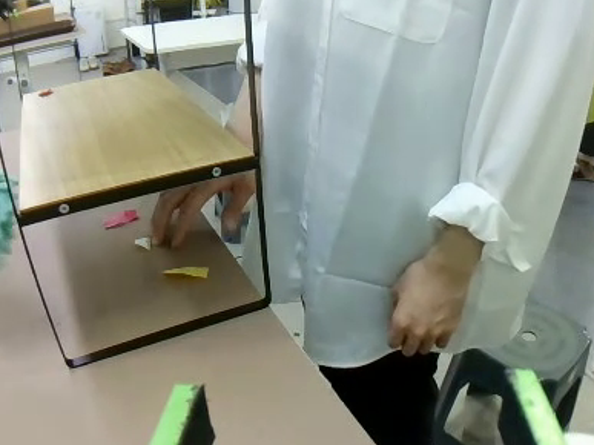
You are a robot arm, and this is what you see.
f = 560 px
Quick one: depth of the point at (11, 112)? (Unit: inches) It's about 126 inches away.
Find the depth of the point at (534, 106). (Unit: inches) 19 inches, roughly.
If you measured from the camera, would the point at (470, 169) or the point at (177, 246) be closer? Pretty sure it's the point at (470, 169).
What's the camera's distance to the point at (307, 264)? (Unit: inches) 29 inches or so.
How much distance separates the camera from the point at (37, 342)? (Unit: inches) Roughly 20 inches from the viewpoint.
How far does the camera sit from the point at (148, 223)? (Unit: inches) I'd say 28 inches.
